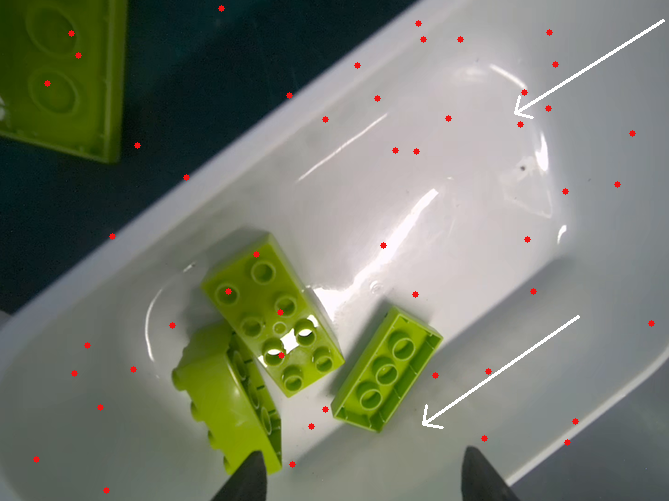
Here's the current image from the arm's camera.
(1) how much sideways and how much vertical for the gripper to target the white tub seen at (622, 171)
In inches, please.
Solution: 4.3 right; 2.6 up
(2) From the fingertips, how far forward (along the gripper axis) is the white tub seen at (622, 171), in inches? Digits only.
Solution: 2.9
